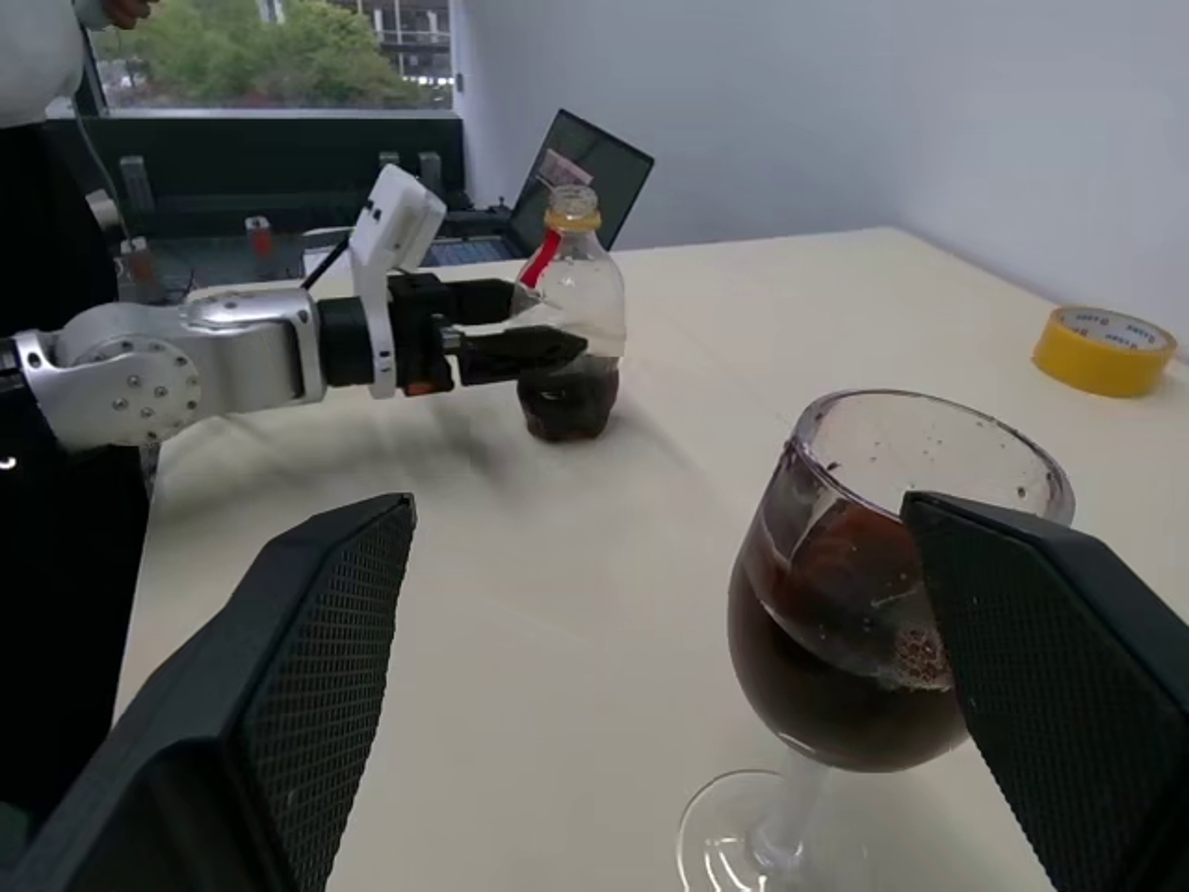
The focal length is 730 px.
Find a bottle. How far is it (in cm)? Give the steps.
Location: (571, 283)
Endpoints: (568, 186), (568, 439)
Span in the image = 439 - 186 = 253 px
Physical span ≈ 15.5 cm
Depth = focal length × physical span / span in the image = 730 × 15.5 / 253 = 44.7 cm
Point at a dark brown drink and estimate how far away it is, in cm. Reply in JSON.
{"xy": [836, 645], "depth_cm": 17.4}
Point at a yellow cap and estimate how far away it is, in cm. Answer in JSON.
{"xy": [1100, 352], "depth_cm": 55.9}
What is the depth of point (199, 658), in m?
0.062
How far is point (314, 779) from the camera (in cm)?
6.8
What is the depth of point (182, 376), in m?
0.353
